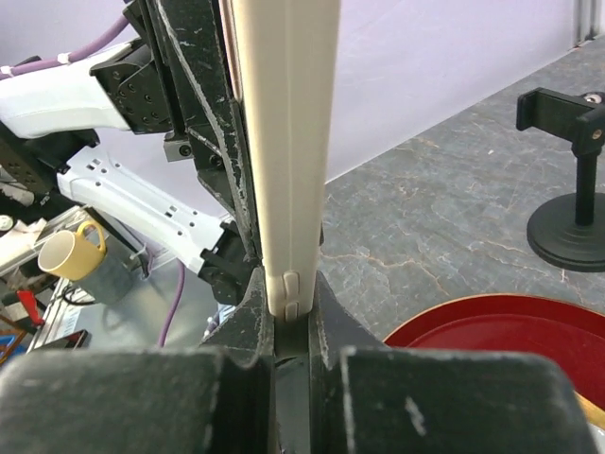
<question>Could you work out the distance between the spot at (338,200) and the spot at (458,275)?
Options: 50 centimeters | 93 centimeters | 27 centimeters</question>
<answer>27 centimeters</answer>
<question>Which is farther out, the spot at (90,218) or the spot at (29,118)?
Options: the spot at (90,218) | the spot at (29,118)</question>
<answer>the spot at (90,218)</answer>
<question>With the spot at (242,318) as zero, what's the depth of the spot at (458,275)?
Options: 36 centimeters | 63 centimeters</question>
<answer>36 centimeters</answer>
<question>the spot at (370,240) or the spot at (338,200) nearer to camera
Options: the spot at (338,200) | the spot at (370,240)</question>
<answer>the spot at (370,240)</answer>
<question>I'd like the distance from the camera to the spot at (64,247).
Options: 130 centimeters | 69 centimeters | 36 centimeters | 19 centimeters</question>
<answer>69 centimeters</answer>
